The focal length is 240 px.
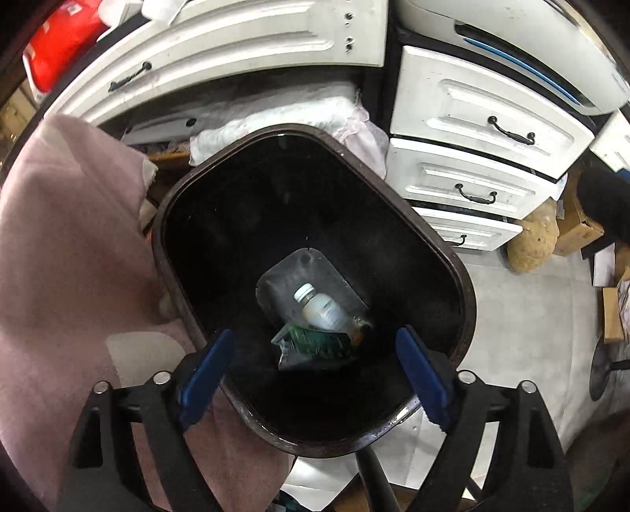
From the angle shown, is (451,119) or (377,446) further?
(377,446)

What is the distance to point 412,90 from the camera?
260 mm

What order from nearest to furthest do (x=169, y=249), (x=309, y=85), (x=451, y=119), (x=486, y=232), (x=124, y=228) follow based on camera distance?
(x=124, y=228)
(x=169, y=249)
(x=451, y=119)
(x=309, y=85)
(x=486, y=232)

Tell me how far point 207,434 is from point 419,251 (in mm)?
221

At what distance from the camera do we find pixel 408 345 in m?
0.094

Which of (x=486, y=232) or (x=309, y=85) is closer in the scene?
(x=309, y=85)

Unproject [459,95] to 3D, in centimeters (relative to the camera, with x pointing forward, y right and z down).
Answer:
(24.1, 20.9, -24.7)

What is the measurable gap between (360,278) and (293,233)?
0.460 feet

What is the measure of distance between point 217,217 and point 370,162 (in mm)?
264

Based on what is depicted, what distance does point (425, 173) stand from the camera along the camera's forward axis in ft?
1.345

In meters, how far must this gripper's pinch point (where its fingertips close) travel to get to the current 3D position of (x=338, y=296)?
0.295

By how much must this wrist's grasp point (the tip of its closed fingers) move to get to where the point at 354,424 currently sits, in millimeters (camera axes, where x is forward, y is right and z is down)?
(28, 31, 91)

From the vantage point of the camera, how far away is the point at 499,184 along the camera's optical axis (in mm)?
378

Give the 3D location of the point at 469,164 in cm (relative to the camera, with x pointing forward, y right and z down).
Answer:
(35.2, 28.2, -18.4)

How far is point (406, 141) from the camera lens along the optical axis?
0.352 m

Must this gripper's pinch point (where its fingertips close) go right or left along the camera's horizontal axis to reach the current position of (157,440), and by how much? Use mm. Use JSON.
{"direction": "left", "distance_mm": 41}

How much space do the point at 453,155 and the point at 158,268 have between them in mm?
460

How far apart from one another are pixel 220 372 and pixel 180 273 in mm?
144

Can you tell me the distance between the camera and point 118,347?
0.086 metres

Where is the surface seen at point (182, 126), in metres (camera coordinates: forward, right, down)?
(0.429, -0.308, -0.318)

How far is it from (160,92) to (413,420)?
965 millimetres

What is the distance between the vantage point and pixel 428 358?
0.081m

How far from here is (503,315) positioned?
2.038ft

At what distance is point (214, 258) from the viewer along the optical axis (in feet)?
1.001

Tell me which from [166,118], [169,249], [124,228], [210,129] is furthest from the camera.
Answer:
[166,118]

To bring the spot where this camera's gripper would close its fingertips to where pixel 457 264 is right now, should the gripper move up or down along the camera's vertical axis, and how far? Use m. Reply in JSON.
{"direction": "up", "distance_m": 0.035}

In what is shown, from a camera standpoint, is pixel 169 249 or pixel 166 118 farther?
pixel 166 118
